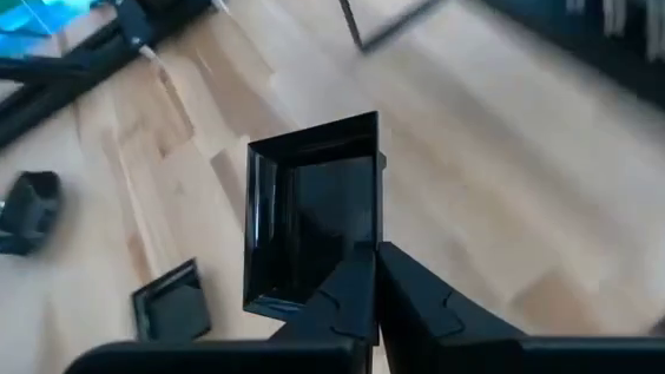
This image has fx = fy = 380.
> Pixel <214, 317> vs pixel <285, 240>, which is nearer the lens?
Pixel <285, 240>
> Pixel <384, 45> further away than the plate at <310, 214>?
Yes
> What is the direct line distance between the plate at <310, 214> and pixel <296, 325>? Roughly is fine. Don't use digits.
Eight centimetres
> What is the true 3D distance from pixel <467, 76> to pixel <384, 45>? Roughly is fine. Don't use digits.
Nine centimetres
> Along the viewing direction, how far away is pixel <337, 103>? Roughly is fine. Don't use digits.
Thirty-five centimetres
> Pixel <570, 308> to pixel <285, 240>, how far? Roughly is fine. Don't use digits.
Eighteen centimetres
